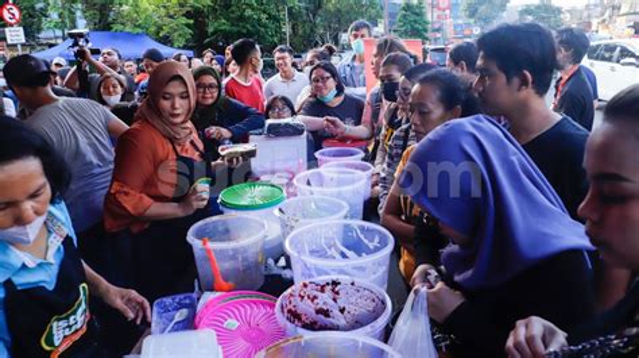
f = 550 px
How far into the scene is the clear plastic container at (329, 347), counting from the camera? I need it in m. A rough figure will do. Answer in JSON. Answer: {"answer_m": 1.3}
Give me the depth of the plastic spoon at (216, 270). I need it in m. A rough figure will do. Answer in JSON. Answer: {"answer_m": 1.7}
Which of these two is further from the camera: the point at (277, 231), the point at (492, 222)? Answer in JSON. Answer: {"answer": "point at (277, 231)"}
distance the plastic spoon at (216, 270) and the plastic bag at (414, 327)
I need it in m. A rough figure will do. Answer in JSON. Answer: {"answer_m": 0.6}
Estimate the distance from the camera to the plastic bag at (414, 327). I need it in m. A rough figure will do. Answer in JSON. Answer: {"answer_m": 1.4}
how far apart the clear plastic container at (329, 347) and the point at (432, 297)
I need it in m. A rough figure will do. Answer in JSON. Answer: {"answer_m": 0.3}
